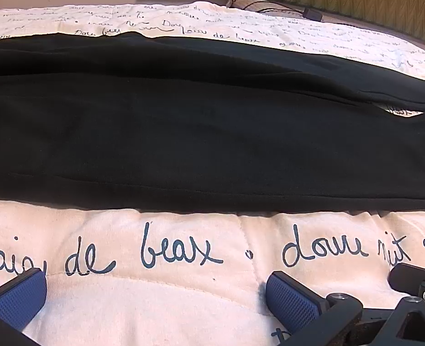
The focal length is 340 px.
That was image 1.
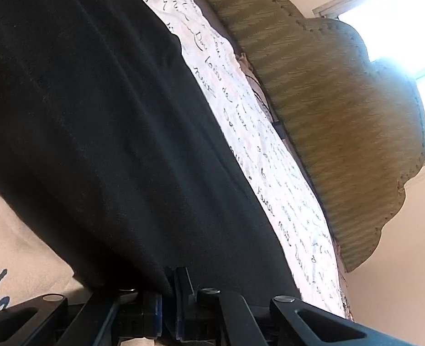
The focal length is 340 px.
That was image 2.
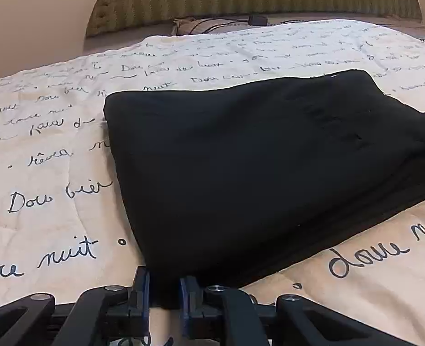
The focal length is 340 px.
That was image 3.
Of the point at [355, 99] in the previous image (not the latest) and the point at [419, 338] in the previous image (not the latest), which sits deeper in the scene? the point at [419, 338] in the previous image (not the latest)
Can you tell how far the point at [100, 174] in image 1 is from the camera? 202 millimeters
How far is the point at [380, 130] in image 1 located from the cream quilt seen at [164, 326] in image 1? 291 millimeters
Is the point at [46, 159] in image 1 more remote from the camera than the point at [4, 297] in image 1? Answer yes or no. yes
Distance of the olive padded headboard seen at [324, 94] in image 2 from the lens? 1595 millimeters
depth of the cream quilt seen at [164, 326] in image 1 138 millimeters
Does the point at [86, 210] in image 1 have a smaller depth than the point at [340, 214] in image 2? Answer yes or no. yes
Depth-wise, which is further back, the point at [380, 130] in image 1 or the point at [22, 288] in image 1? the point at [380, 130] in image 1
